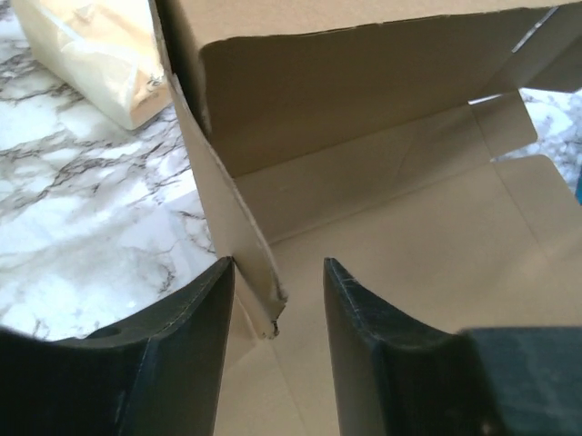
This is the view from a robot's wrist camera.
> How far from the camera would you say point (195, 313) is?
9.2 cm.
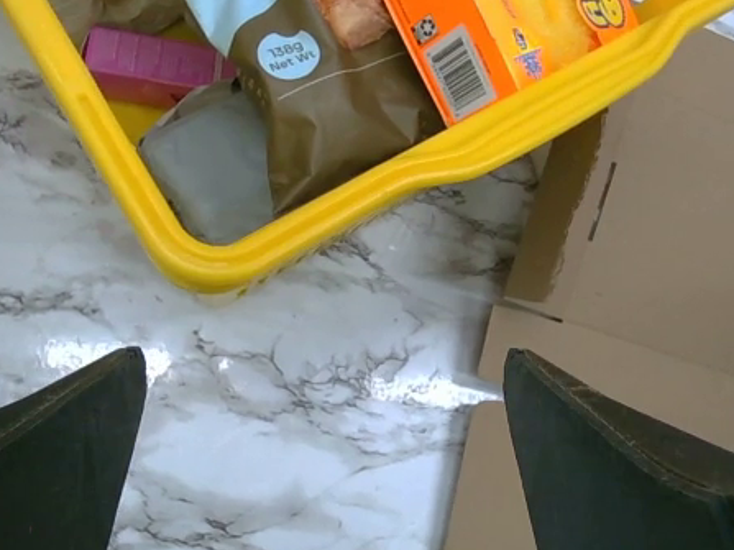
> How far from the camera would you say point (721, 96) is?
48.8 cm.
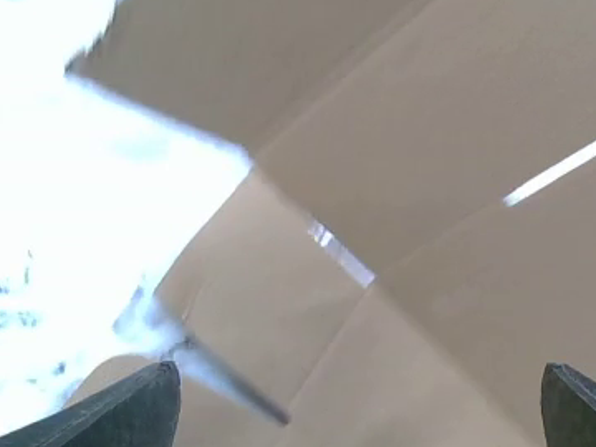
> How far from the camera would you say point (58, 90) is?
22.2 cm.
